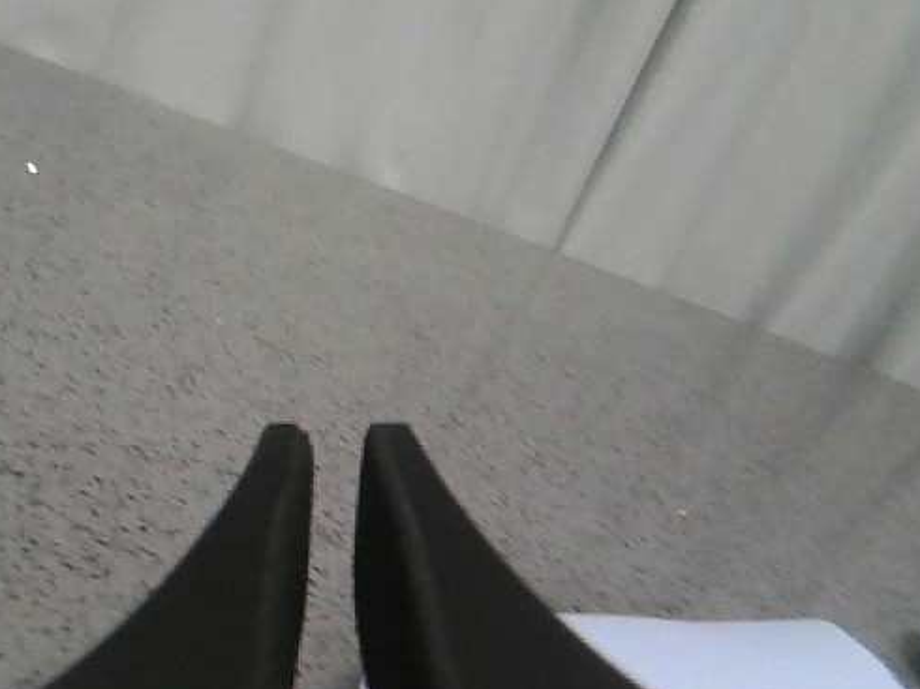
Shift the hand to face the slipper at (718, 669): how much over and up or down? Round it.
right 4 in, down 4 in
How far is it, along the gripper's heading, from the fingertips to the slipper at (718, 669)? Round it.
3 in
